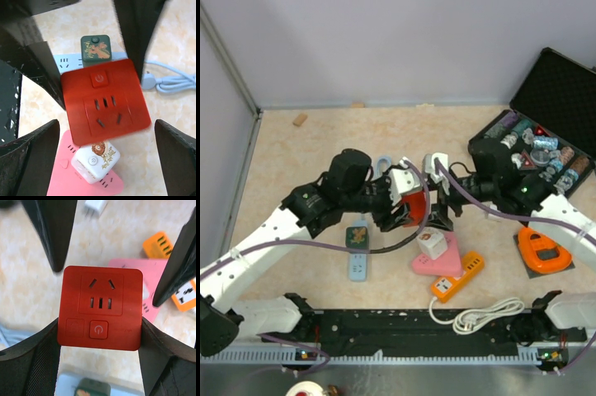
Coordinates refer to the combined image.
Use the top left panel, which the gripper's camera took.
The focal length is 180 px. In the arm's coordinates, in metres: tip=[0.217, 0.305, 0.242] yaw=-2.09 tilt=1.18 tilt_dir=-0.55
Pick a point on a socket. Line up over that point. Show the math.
Socket: pixel (104, 100)
Going straight down, the gripper lands at: (107, 123)
Error right in the picture ≈ -0.003 m
Error up in the picture ≈ 0.014 m
Picture right, in the arm's axes = (cos(yaw), sin(yaw)) = (cos(-2.09), sin(-2.09)) = (-0.496, -0.868)
Picture up, in the arm's axes = (-sin(yaw), cos(yaw)) = (0.868, -0.496)
Move = error right × picture right + error up × picture up = -0.003 × (-0.496, -0.868) + 0.014 × (0.868, -0.496) = (0.014, -0.004) m
Target = tip + move = (0.217, 0.305) + (0.014, -0.004) = (0.231, 0.301) m
Distance to move = √(0.014² + (-0.004)²) = 0.015 m
Already lined up (within 0.02 m)? 0.015 < 0.02, so yes
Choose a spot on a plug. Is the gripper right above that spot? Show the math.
Plug: pixel (148, 80)
Going straight down, the gripper lands at: (107, 123)
Error right in the picture ≈ 0.098 m
Error up in the picture ≈ 0.130 m
Picture right, in the arm's axes = (cos(yaw), sin(yaw)) = (cos(-2.09), sin(-2.09)) = (-0.496, -0.868)
Picture up, in the arm's axes = (-sin(yaw), cos(yaw)) = (0.868, -0.496)
Move = error right × picture right + error up × picture up = 0.098 × (-0.496, -0.868) + 0.130 × (0.868, -0.496) = (0.064, -0.150) m
Target = tip + move = (0.217, 0.305) + (0.064, -0.150) = (0.281, 0.155) m
Distance to move = √(0.064² + (-0.150)²) = 0.163 m
Lined up (within 0.02 m)? 0.163 ≥ 0.02, so no
